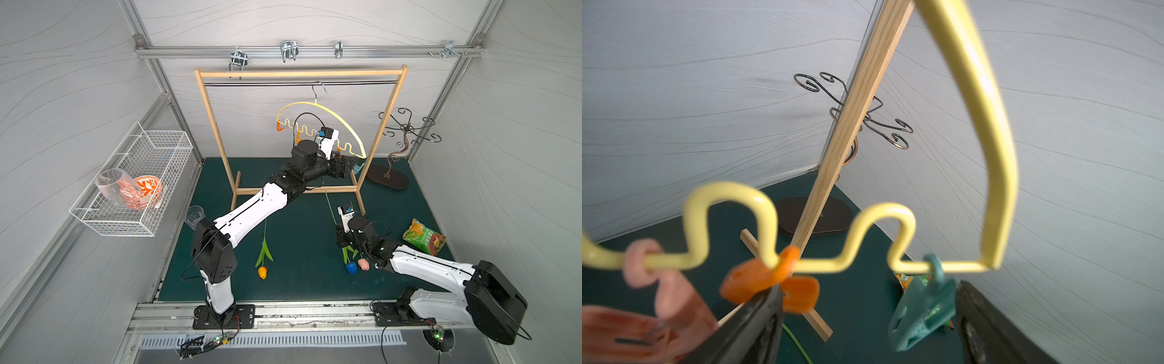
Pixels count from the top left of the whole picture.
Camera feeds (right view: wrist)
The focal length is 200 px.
1. Is the small orange clothespin at (770, 277) at less than 16 cm from the camera? Answer yes or no.
Yes.
2. How much distance separates the camera from the spot at (804, 335), in cm? Reply in plain English.
The camera sees the spot at (804, 335) at a depth of 37.1 cm.
3. Given the spot at (650, 161) and the spot at (1060, 242), return the one farther from the camera. Reply in plain English.
Depth comparison of the spot at (650, 161) and the spot at (1060, 242): the farther is the spot at (1060, 242).
4. Depth ordering question: the spot at (1022, 324) in front of the spot at (1104, 80) relative to the camera? Answer yes or no.
No.
5. Could you check if the spot at (1068, 127) is closer to the camera than 90 cm? Answer yes or no.
Yes.
6. What's the distance to the spot at (805, 327) from the camera position, in cm? Reply in plain English.
In camera coordinates, the spot at (805, 327) has a depth of 37.9 cm.
7. The spot at (804, 335) from the small orange clothespin at (770, 277), distance, in cm? Reply in plain English.
distance from the spot at (804, 335) to the small orange clothespin at (770, 277) is roughly 37.8 cm
8. Find the real distance, not the image one, between the spot at (650, 161) and the spot at (1022, 324). Answer in cm. Reply in plain English.
The 3D distance between the spot at (650, 161) and the spot at (1022, 324) comes to 90.0 cm.
